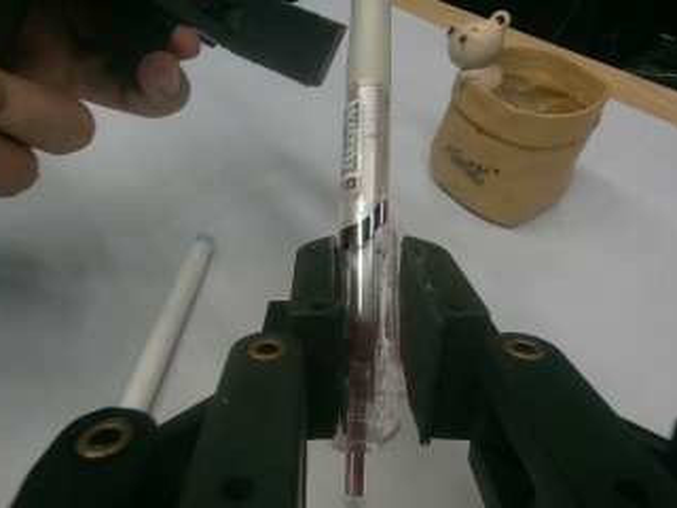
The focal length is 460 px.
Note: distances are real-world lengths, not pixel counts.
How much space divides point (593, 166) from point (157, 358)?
30.1 centimetres

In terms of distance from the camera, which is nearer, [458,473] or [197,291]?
[458,473]

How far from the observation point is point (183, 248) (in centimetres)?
26.7

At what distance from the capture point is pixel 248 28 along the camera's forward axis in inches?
6.56

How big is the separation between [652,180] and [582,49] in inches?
54.52

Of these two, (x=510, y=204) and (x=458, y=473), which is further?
(x=510, y=204)

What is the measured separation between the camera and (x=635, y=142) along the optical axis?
13.34 inches

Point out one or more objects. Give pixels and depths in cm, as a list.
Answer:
- pouch (515, 136): 23.5 cm
- translucent white pen (367, 136): 9.9 cm

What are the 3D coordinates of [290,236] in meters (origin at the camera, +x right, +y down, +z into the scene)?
(-0.029, -0.011, 0.274)

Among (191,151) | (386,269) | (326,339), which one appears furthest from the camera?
(191,151)

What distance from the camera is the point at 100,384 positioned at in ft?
0.688

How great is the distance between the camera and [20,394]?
0.675ft

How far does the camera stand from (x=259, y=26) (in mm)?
168

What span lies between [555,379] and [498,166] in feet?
0.684

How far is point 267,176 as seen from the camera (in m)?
0.312

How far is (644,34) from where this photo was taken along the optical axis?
1698 millimetres

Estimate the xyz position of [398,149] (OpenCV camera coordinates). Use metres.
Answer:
(0.043, -0.076, 0.333)

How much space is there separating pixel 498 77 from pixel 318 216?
0.126 m
